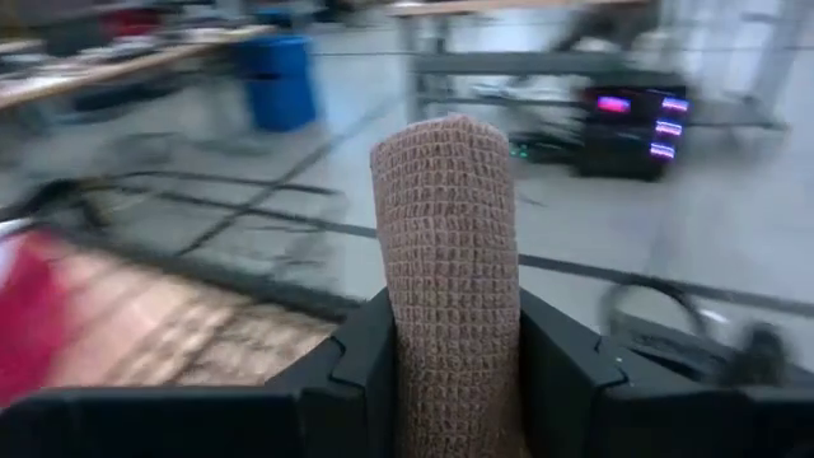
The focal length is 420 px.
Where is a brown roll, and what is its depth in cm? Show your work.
Position in the image: (439, 164)
Edges: (389, 294), (517, 283)
Size in pixels = sqrt((517 - 389)**2 + (294 - 283)**2) = 128 px
True size ~ 2.6 cm
Distance = focal length * true size / size in pixels = 420 * 2.6 / 128 = 8.5 cm
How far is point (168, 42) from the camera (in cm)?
227.9
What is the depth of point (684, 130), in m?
2.113
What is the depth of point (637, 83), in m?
2.025
